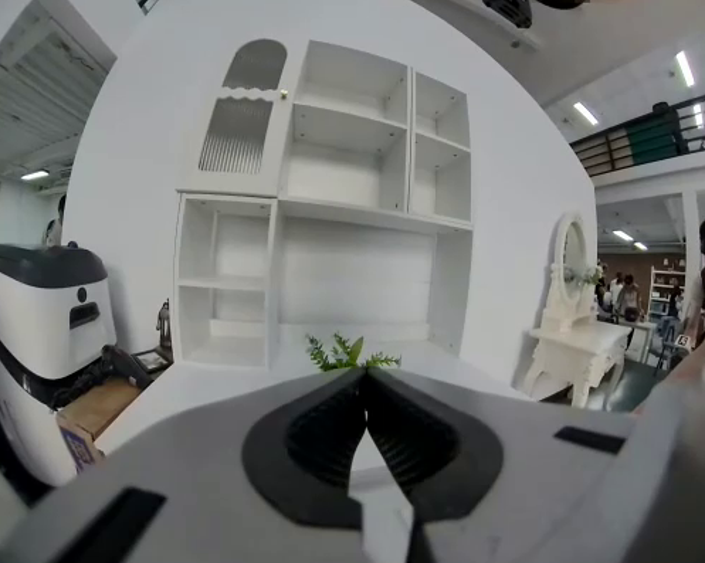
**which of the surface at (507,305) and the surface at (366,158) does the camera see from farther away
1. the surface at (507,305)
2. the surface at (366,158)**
1. the surface at (507,305)

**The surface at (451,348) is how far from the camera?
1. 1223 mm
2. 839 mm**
2. 839 mm

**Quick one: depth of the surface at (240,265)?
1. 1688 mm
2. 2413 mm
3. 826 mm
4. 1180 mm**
3. 826 mm

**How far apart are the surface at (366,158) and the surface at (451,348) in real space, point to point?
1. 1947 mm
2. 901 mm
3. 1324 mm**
2. 901 mm

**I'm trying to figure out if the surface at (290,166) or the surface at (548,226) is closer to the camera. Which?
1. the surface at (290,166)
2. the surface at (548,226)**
1. the surface at (290,166)

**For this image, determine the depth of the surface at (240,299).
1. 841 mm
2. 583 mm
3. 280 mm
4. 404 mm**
1. 841 mm

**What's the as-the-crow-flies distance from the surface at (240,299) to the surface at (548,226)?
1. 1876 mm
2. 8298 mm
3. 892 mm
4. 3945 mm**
1. 1876 mm

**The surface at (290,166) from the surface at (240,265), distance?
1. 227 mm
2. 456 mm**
2. 456 mm

